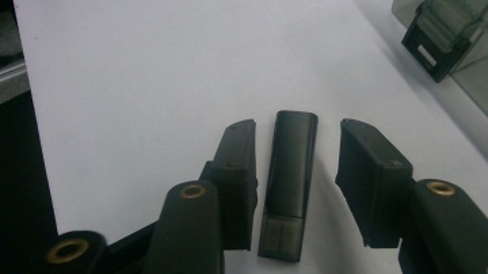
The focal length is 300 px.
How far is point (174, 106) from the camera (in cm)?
14.3
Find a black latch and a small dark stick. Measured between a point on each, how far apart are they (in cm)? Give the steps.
Black latch: pixel (433, 38), depth: about 12.6 cm
Small dark stick: pixel (289, 185), depth: about 11.5 cm
Gap in the image plane: about 8.8 cm
Depth gap = 12.6 - 11.5 = 1.1 cm
Total distance = sqrt(gap in the image plane^2 + depth gap^2) = sqrt(8.8^2 + 1.1^2) = 8.9 cm
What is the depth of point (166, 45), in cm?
15.8
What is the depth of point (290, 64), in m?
0.149
